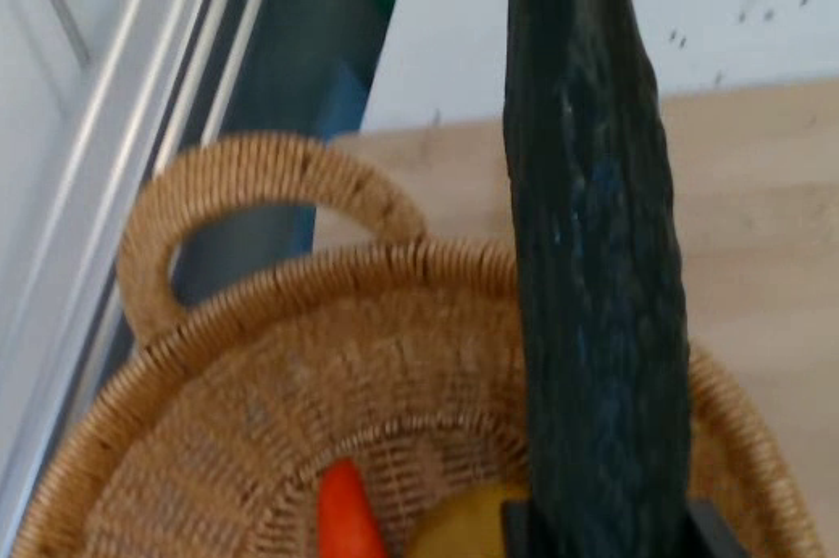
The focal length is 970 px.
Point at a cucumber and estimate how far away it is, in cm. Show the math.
Pixel: (599, 321)
Endpoints: (525, 359), (687, 346)
Size in the image = sqrt((687 - 525)**2 + (359 - 346)**2) = 163 px
Actual size ~ 2.6 cm
Distance from the camera = focal length * actual size / size in the image = 970 * 2.6 / 163 = 15.5 cm
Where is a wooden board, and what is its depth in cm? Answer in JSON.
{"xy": [818, 242], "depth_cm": 35.5}
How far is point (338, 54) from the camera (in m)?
0.502
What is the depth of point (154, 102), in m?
0.483
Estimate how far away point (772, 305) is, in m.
0.352
